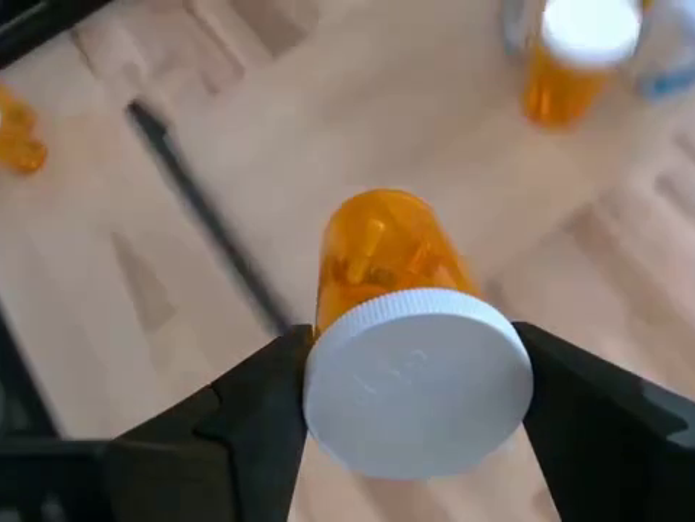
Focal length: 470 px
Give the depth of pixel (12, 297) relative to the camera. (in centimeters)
45.5 centimeters

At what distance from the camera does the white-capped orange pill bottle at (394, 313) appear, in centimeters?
8.0 centimeters

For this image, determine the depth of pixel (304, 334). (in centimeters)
10.0 centimeters

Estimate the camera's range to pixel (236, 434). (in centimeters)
6.1 centimeters

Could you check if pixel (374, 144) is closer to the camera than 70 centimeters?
Yes

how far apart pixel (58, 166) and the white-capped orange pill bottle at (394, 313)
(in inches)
20.4 inches

